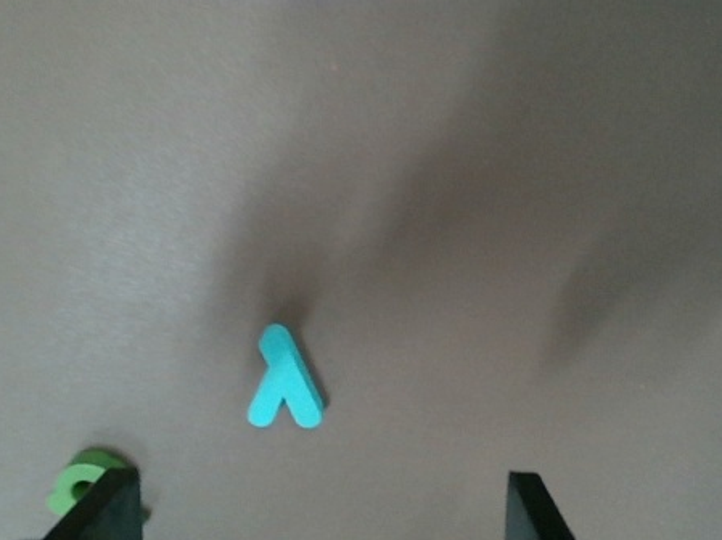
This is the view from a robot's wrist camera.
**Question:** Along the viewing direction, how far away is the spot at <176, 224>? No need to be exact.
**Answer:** Around 0.19 meters.

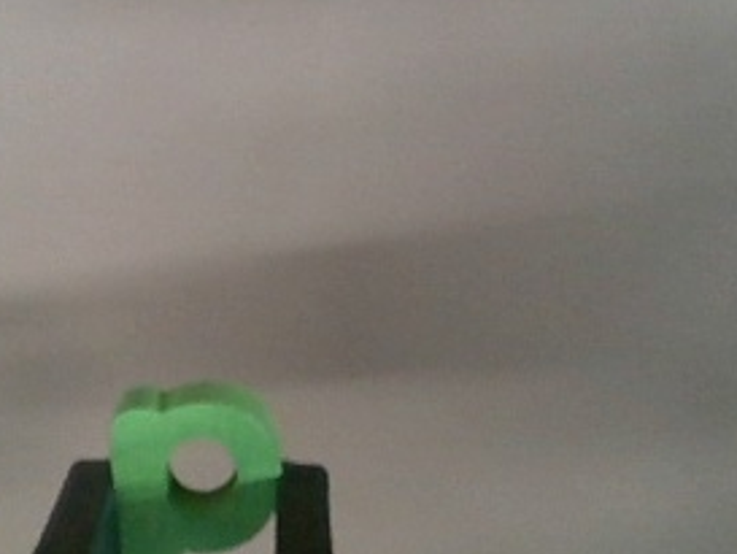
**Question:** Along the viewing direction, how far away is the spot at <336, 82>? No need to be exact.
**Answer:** Around 0.21 meters.

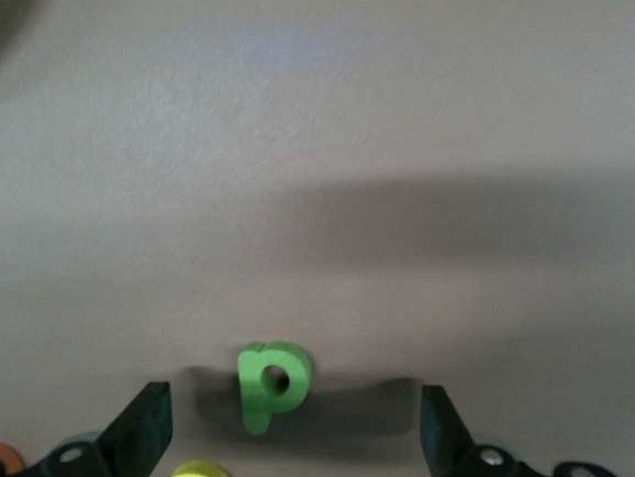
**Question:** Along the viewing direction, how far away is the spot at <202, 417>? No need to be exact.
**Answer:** Around 0.16 meters.

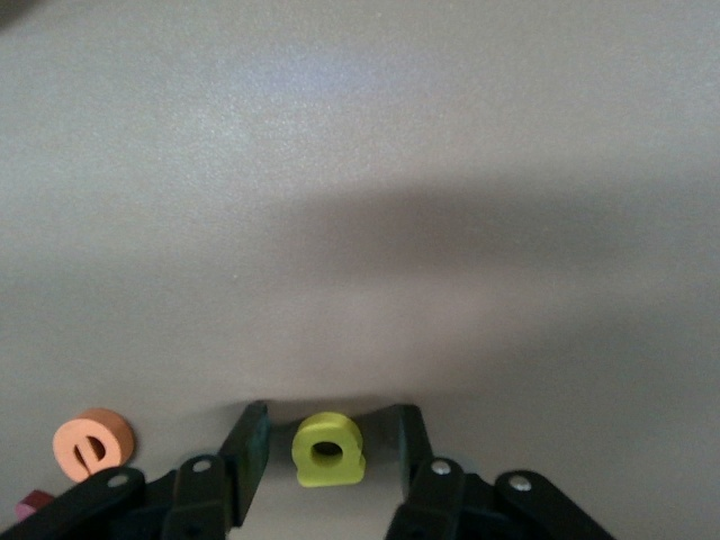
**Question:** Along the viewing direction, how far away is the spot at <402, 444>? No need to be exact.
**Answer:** Around 0.14 meters.

